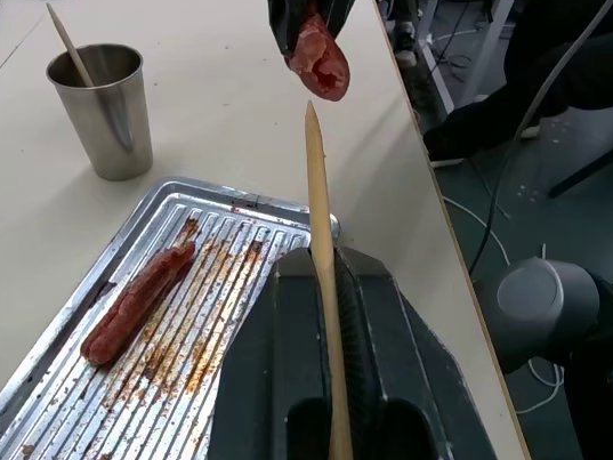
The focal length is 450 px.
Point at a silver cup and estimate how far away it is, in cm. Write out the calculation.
Location: (109, 112)
Opposite edges: (74, 127), (144, 92)
Apparent size = √((144 − 74)² + (127 − 92)²) = 78 px
True size ≈ 5.5 cm
Depth = focal length × true size ÷ apparent size = 450 × 5.5 ÷ 78 = 31.7 cm
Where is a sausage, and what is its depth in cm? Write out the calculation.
Location: (156, 277)
Opposite edges: (89, 360), (182, 245)
Apparent size = √((182 − 89)² + (360 − 245)²) = 148 px
True size ≈ 8.9 cm
Depth = focal length × true size ÷ apparent size = 450 × 8.9 ÷ 148 = 27.1 cm
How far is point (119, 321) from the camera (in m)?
0.250
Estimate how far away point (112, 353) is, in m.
0.244
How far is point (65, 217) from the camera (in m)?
0.325
